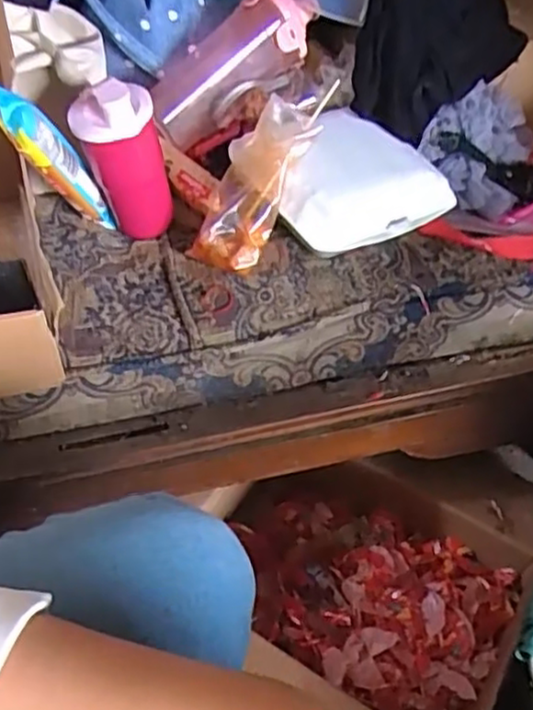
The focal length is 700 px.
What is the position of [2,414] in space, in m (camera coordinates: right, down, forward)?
(-0.228, 0.052, 0.592)

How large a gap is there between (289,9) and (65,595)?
665mm

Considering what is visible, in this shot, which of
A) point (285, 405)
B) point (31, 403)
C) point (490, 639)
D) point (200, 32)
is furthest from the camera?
point (200, 32)

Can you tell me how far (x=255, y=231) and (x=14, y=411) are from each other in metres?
0.276

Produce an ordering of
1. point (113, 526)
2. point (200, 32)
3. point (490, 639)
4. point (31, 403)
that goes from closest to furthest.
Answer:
1. point (113, 526)
2. point (31, 403)
3. point (490, 639)
4. point (200, 32)

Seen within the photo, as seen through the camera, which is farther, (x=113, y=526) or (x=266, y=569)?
(x=266, y=569)

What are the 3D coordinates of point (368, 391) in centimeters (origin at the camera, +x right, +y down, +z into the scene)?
(9.6, 3.6, 66.3)

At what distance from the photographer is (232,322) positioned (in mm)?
643

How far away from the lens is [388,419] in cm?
68.9

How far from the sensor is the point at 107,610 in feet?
1.149

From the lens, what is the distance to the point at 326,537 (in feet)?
2.673

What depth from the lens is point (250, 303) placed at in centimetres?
66.0

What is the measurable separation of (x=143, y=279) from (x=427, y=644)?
1.574 feet

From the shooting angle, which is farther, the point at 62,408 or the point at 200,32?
the point at 200,32

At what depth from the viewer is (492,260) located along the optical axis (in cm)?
72.5

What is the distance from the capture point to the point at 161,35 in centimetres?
80.6

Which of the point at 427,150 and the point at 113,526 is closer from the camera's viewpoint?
the point at 113,526

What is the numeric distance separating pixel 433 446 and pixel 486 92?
382mm

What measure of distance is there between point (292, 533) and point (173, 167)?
435 mm

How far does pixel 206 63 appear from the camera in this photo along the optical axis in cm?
79.6

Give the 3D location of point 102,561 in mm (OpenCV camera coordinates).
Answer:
(-88, 110, 362)

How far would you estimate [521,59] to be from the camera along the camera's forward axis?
775 mm

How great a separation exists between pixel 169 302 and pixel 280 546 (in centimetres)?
32.8
